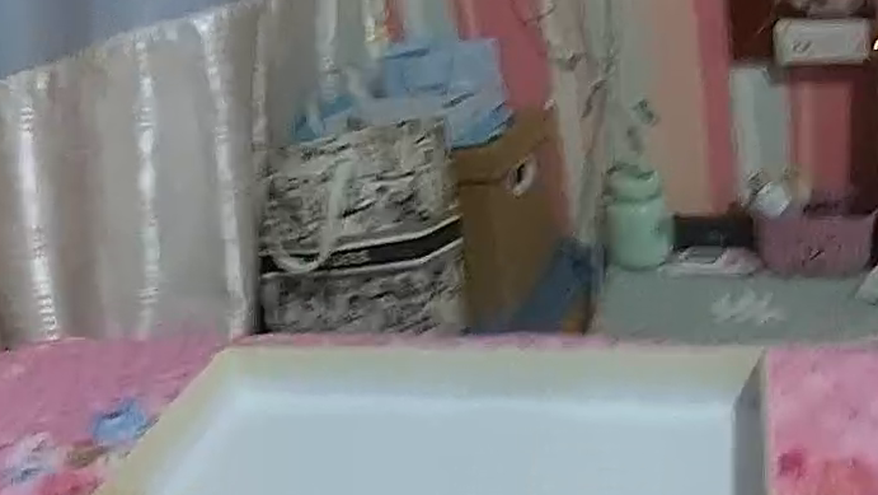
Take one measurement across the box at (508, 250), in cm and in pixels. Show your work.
Real size ≈ 27.1 cm
Endpoints: (500, 134), (513, 314)
Size in pixels = √((513 − 500)² + (314 − 134)²) = 180 px
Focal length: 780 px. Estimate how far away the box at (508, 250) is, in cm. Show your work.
Depth = focal length × real size / size in pixels = 780 × 27.1 / 180 = 117.4 cm
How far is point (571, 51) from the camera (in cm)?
120.1
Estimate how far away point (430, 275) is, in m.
1.000
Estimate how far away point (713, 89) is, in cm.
115.3
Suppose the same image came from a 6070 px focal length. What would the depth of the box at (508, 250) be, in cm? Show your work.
Depth = focal length × real size / size in pixels = 6070 × 27.1 / 180 = 913.9 cm
